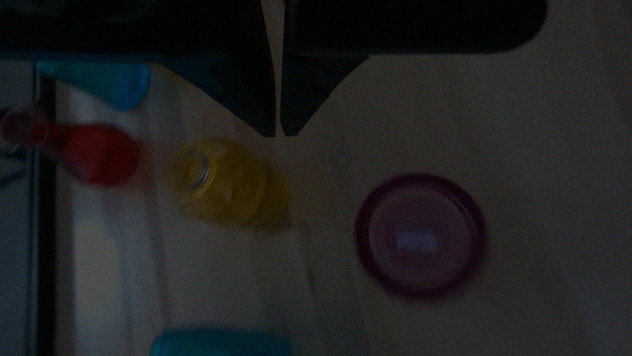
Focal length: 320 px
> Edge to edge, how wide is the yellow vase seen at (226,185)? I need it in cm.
6.1
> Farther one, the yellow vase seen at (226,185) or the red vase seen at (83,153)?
red vase
